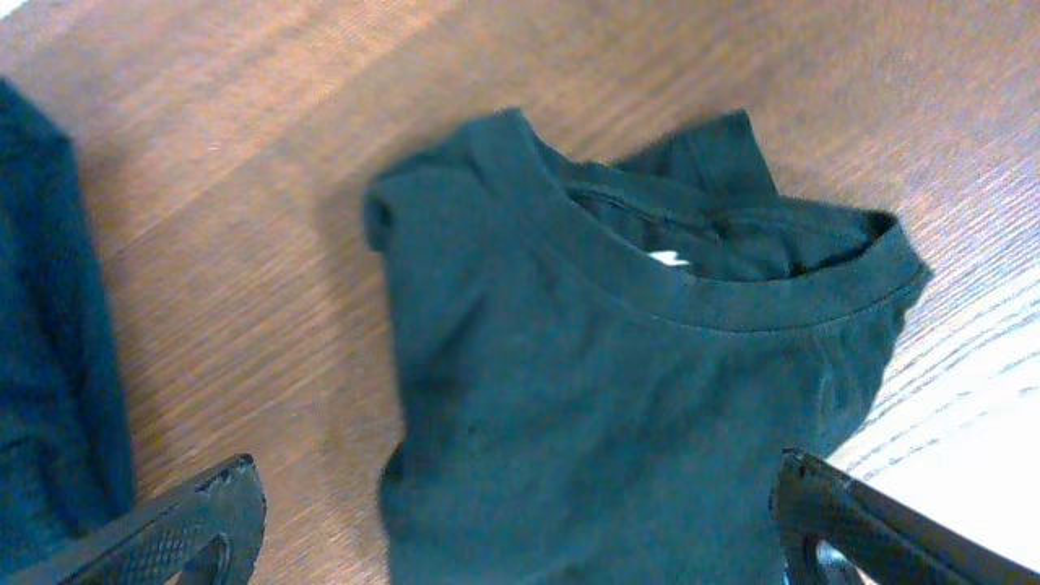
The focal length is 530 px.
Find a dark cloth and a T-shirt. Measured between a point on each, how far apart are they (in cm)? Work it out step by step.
Dark cloth: pixel (67, 473), depth ≈ 19.6 cm
T-shirt: pixel (647, 309), depth ≈ 18.0 cm
Gap across the image ≈ 22.2 cm
Depth gap = 19.6 - 18.0 = 1.6 cm
Total distance = √(gap across the image² + depth gap²) = √(22.2² + 1.6²) = 22.3 cm
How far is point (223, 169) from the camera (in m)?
0.24
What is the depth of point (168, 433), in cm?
23.1
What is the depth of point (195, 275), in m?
0.24
